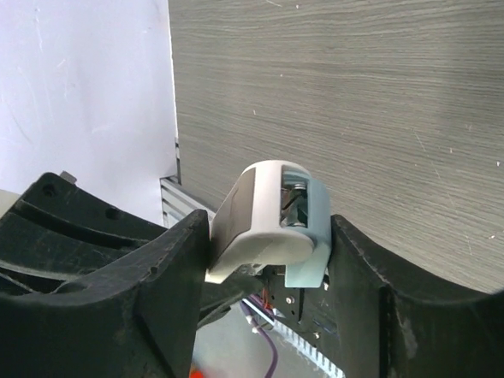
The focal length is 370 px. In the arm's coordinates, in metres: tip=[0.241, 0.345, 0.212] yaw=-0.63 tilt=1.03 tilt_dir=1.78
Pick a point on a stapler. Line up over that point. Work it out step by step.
Stapler: at (270, 211)
Going straight down, the gripper lands at: (266, 222)
Error right in the picture: about 0.019 m
Error up in the picture: about 0.013 m
Picture right, in the arm's axes = (cos(yaw), sin(yaw)) = (cos(-0.63), sin(-0.63)) = (0.808, -0.589)
Picture up, in the arm's axes = (-sin(yaw), cos(yaw)) = (0.589, 0.808)
Move = error right * picture right + error up * picture up = 0.019 * (0.808, -0.589) + 0.013 * (0.589, 0.808) = (0.023, -0.001) m
New position = tip + move = (0.241, 0.345) + (0.023, -0.001) = (0.264, 0.344) m
Length of the move = sqrt(0.023^2 + (-0.001)^2) = 0.023 m
Lined up before moving (within 0.02 m)? 0.023 >= 0.02, so no
